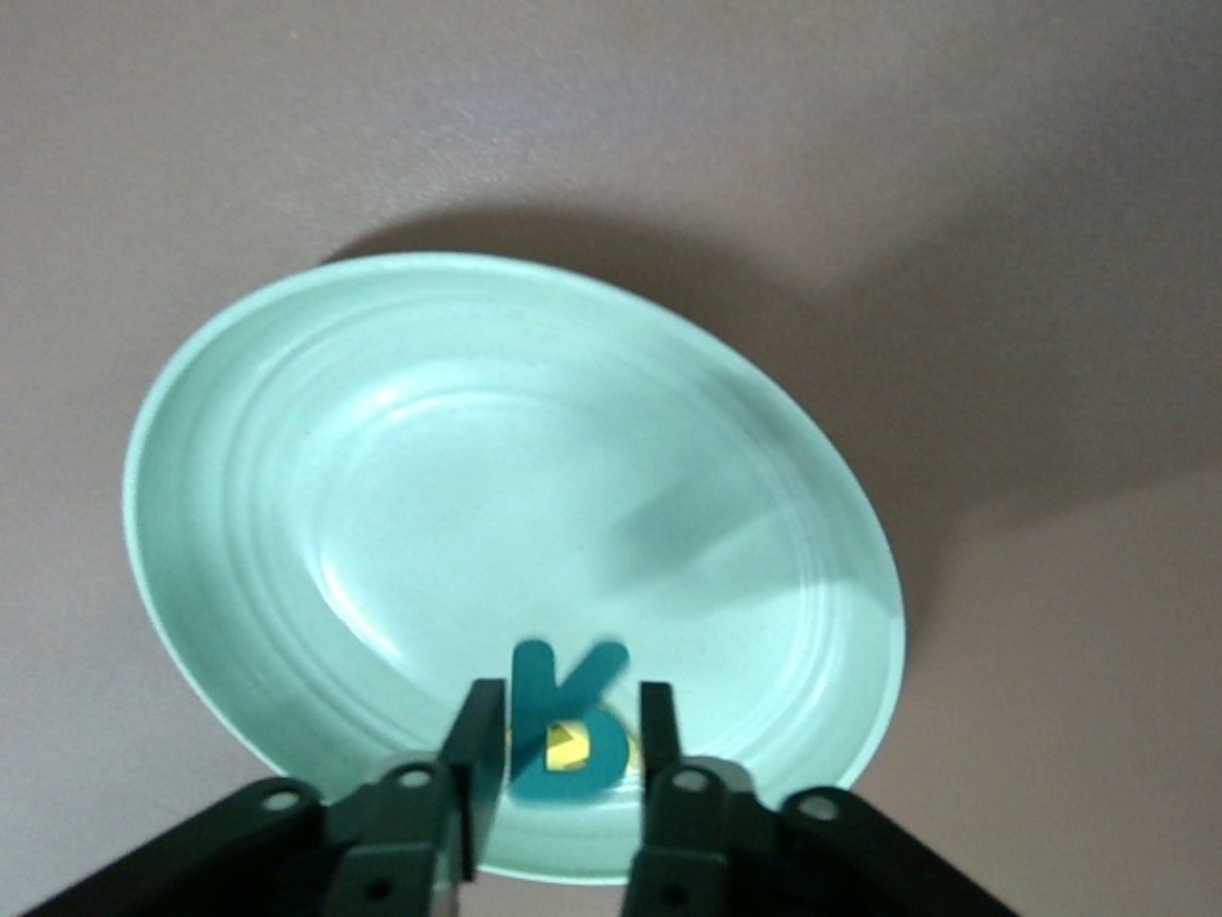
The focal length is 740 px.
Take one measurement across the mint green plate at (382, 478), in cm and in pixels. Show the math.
Actual span: about 18.9 cm
Opposite edges: (149, 390), (882, 735)
Apparent span = sqrt((882 - 149)^2 + (735 - 390)^2) = 810 px
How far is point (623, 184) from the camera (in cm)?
15.6
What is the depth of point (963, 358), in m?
0.161
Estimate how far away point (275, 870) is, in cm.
10.3
